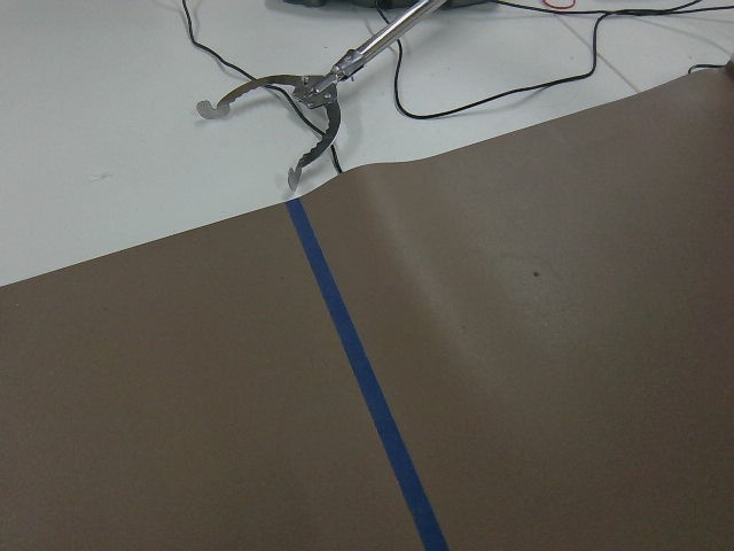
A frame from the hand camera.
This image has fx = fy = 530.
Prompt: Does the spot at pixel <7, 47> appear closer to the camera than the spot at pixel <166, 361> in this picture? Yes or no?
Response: no

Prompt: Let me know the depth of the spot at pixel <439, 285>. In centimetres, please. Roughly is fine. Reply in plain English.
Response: Around 32 centimetres.

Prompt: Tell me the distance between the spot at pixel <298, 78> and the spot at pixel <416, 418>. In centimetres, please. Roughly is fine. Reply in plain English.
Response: The distance is about 42 centimetres.

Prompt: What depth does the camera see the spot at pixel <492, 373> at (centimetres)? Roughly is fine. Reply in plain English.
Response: 29 centimetres, roughly.

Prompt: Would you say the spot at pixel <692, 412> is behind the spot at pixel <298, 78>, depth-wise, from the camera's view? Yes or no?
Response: no

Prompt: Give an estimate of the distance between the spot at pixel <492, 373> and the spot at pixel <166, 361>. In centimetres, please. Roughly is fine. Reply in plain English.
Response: They're about 18 centimetres apart.

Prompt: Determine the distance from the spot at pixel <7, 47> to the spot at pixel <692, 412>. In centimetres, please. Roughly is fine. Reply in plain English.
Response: They're about 81 centimetres apart.

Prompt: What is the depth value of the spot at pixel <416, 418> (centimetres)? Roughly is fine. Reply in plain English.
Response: 28 centimetres.

